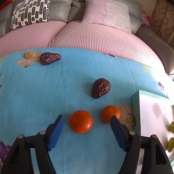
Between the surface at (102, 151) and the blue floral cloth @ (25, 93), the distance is nineteen centimetres.
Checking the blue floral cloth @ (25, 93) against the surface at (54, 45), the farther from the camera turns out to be the surface at (54, 45).
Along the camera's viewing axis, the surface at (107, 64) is twenty-three centimetres out.
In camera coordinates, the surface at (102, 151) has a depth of eleven centimetres.
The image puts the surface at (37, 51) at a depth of twenty-two centimetres.
